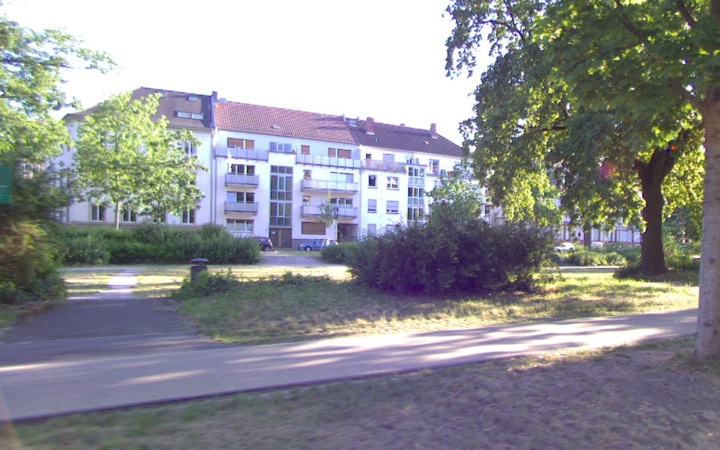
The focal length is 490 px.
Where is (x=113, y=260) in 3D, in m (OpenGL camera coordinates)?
(-12.05, -1.70, -25.10)

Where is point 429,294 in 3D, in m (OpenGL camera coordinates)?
(1.41, -1.35, -9.69)

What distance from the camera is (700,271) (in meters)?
4.87

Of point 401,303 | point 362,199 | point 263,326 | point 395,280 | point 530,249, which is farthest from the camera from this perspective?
point 362,199

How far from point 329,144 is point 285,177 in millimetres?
6223

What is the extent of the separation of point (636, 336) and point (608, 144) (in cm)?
685

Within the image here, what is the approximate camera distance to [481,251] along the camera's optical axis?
990 cm

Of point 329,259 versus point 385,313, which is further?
point 329,259

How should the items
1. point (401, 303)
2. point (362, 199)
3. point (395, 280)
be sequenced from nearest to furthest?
point (401, 303) → point (395, 280) → point (362, 199)

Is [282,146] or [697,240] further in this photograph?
[282,146]

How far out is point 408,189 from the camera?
208 feet

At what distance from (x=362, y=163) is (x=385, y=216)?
21.3 ft

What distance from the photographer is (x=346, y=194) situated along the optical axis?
2212 inches

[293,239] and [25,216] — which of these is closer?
[25,216]

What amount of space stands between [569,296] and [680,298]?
3.14 metres

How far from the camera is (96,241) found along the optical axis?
23878 millimetres

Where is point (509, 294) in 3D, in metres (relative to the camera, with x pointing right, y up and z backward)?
(3.20, -1.42, -10.14)

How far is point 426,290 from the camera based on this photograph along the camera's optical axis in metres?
10.0

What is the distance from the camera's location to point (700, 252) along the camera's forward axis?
4886 mm

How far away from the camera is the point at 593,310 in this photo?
9.03m

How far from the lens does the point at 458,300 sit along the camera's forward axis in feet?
29.9

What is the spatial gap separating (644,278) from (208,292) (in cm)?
1255

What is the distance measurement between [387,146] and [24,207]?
5253 cm
